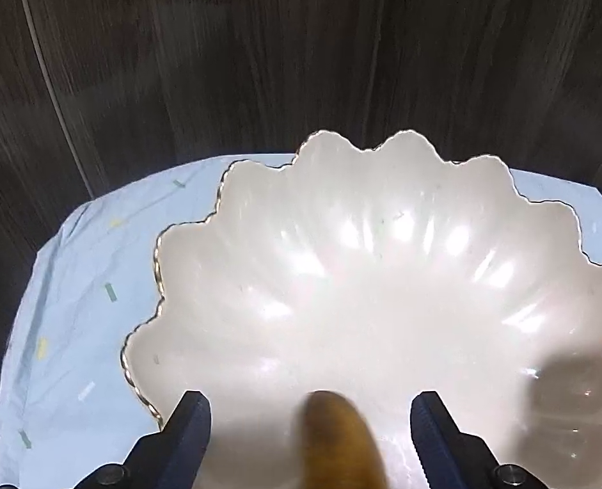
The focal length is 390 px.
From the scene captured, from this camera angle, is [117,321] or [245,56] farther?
[245,56]

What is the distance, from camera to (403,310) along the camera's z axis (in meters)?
0.243

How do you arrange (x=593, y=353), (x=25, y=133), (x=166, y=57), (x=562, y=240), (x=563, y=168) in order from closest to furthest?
(x=593, y=353) → (x=562, y=240) → (x=25, y=133) → (x=166, y=57) → (x=563, y=168)

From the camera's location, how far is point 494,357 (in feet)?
0.725

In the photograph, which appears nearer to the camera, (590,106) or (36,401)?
(36,401)

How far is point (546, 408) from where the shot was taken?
19.0 cm

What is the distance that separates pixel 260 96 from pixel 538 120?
1.119 feet

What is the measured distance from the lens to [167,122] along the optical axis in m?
0.398

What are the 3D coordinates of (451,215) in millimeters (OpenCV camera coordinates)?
(105, -22, 262)

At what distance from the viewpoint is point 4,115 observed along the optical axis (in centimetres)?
25.9

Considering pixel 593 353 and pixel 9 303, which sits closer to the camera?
pixel 593 353

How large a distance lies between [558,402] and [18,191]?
474 mm

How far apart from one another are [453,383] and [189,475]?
176mm

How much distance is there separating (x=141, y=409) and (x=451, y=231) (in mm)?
232

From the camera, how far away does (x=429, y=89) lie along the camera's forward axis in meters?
0.509

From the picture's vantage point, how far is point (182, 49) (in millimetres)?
351

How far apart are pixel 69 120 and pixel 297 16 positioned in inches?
10.94

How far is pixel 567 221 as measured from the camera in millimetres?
221

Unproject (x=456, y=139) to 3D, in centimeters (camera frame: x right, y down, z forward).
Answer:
(21.9, -15.5, 51.7)

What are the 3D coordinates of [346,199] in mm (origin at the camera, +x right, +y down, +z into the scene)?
(30, -30, 258)

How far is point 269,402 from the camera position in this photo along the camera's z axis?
198mm

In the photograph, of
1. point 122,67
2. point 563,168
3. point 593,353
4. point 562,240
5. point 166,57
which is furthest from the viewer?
point 563,168

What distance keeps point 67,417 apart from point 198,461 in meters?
0.151
